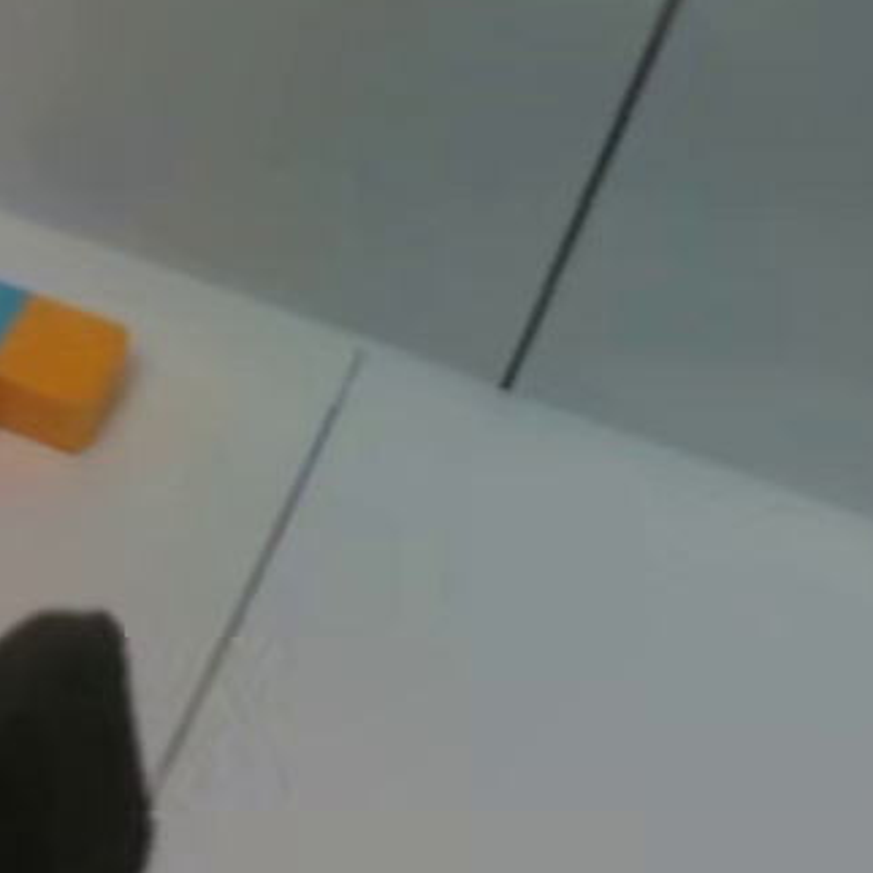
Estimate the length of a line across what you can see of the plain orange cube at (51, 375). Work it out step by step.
Physical span: about 5.0 cm
Opposite edges: (29, 435), (76, 311)
Span in pixels = sqrt((76 - 29)^2 + (435 - 311)^2) = 133 px
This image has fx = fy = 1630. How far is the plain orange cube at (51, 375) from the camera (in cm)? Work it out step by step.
Distance = focal length * physical span / span in pixels = 1630 * 5.0 / 133 = 61.3 cm
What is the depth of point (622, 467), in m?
0.707
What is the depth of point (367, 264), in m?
0.676
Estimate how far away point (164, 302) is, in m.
0.690
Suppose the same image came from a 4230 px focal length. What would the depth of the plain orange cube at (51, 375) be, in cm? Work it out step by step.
Distance = focal length * physical span / span in pixels = 4230 * 5.0 / 133 = 159.0 cm
